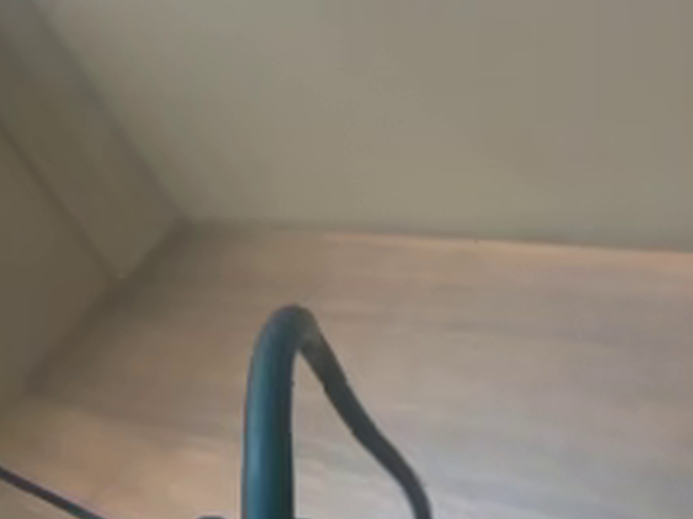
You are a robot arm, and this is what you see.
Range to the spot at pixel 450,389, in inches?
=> Close to 30.7 in.
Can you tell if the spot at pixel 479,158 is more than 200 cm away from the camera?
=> nope
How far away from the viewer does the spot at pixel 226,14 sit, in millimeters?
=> The depth is 901 mm.
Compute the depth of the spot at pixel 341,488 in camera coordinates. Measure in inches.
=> About 29.6 in.
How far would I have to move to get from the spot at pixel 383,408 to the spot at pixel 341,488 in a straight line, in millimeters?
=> My estimate is 76 mm.
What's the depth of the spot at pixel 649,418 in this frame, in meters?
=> That's 0.670 m.
